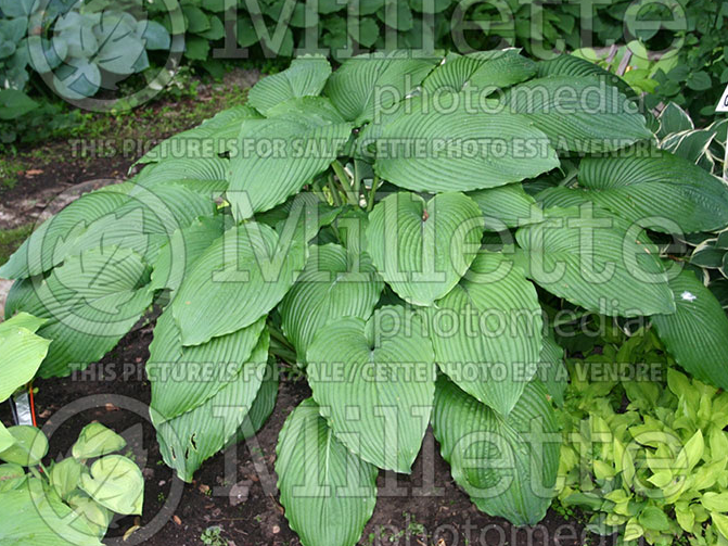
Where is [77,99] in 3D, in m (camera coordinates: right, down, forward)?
(-1.63, -0.99, 4.24)

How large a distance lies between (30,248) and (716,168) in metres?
2.13

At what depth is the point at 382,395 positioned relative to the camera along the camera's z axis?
165 centimetres

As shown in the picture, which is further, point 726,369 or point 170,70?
point 170,70

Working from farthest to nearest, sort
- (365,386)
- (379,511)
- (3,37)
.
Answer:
(3,37)
(379,511)
(365,386)

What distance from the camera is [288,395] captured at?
230cm

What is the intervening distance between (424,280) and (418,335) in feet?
0.43

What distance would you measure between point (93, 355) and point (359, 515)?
0.79 metres

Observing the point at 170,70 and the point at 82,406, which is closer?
the point at 82,406

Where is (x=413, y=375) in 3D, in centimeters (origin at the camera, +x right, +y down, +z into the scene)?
(11, 23, 166)

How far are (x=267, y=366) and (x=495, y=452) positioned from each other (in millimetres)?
657

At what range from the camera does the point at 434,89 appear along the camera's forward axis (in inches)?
87.4

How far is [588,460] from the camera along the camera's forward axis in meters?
1.99

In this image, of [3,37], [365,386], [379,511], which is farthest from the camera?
[3,37]

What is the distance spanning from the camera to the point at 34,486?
1857 millimetres

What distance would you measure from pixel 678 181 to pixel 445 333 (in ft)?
2.83

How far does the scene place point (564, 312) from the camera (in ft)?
7.21

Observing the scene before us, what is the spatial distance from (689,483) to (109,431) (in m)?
1.50

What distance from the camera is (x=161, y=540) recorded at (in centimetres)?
188

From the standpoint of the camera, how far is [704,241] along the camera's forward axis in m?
2.25

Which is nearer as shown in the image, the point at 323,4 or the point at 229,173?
the point at 229,173

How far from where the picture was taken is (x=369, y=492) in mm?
1751

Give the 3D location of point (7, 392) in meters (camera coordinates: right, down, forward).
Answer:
(-0.85, 0.28, 1.77)
